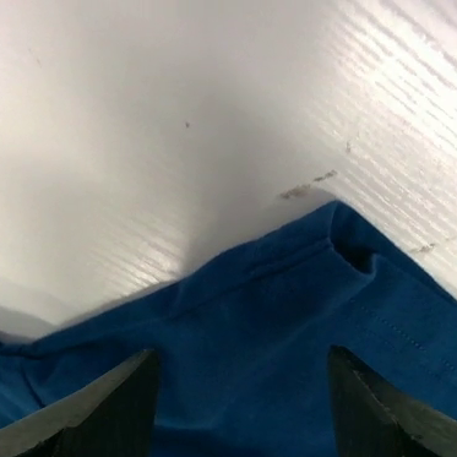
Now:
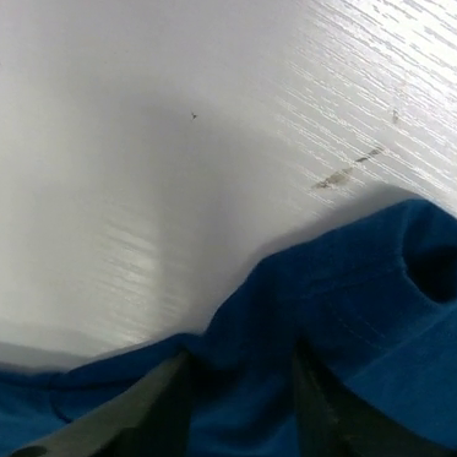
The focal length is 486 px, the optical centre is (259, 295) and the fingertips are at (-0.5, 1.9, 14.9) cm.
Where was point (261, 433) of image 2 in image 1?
[207, 407]
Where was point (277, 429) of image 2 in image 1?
[222, 403]
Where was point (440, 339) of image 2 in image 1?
[364, 337]
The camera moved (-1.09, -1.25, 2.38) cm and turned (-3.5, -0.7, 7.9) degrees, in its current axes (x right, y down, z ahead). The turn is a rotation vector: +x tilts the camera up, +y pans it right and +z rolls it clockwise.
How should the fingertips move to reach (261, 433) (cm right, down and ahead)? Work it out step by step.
In image 1: (207, 407)
Lens distortion: small
Corrected for the turn = (207, 407) rotated by (3.5, 0.7, -7.9) degrees = (227, 382)
Shift in y = 382 - 433 = -51 px
Pixels from centre = 382 - 295 = 87 px
Depth = (focal length * move down - pixels from centre * move ahead) / shift = (486 * (-1.25) - 87 * 2.38) / (-51) = (-607.5 - 207.06) / (-51) = -814.56 / (-51) = 16.0 cm
Right of the camera = (x - centre x) * depth / focal length = (261 - 259) * 16.0 / 486 = 0.1 cm
Down from the camera = (y - centre y) * depth / focal length = (433 - 295) * 16.0 / 486 = 4.5 cm
From the fingertips = (right, down, depth) - fingertips = (0.1, 4.5, 16.0) - (-0.5, 1.9, 14.9) = (0.6, 2.6, 1.1) cm
Would the fingertips close on that exact spot? no
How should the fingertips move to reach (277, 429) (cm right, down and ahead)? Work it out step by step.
In image 1: (222, 403)
Lens distortion: small
Corrected for the turn = (222, 403) rotated by (3.5, 0.7, -7.9) degrees = (241, 376)
Shift in y = 376 - 429 = -53 px
Pixels from centre = 376 - 295 = 81 px
Depth = (focal length * move down - pixels from centre * move ahead) / shift = (486 * (-1.25) - 81 * 2.38) / (-53) = (-607.5 - 192.78) / (-53) = -800.28 / (-53) = 15.1 cm
Right of the camera = (x - centre x) * depth / focal length = (277 - 259) * 15.1 / 486 = 0.6 cm
Down from the camera = (y - centre y) * depth / focal length = (429 - 295) * 15.1 / 486 = 4.2 cm
From the fingertips = (right, down, depth) - fingertips = (0.6, 4.2, 15.1) - (-0.5, 1.9, 14.9) = (1.1, 2.3, 0.2) cm
Would the fingertips close on that exact spot? maybe
